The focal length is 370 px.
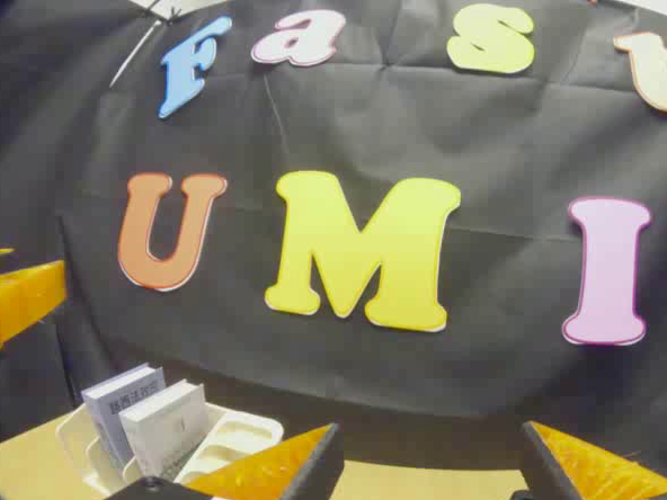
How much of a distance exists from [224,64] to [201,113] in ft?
0.597

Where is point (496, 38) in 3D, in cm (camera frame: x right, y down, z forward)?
(31.1, -54.8, 64.4)

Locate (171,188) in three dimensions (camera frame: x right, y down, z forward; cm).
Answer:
(-41.0, -18.1, 85.9)

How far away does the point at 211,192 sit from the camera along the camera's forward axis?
813 mm

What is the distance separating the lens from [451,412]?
1.928 ft

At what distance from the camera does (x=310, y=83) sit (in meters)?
0.774

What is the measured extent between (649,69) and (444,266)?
26.61 inches

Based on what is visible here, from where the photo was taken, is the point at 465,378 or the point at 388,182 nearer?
the point at 465,378

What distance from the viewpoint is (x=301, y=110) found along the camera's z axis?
772 millimetres

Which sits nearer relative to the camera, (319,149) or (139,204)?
(319,149)

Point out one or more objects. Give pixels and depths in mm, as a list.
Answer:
- wooden table (389, 492): 560 mm
- books (147, 419): 375 mm

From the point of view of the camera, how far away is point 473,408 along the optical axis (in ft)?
1.891

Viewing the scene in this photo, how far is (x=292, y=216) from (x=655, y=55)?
35.16 inches

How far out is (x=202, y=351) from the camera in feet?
2.494

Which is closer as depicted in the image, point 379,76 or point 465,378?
point 465,378

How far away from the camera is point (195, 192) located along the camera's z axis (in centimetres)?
82.8

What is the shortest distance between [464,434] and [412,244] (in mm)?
420

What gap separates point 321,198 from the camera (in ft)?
2.365
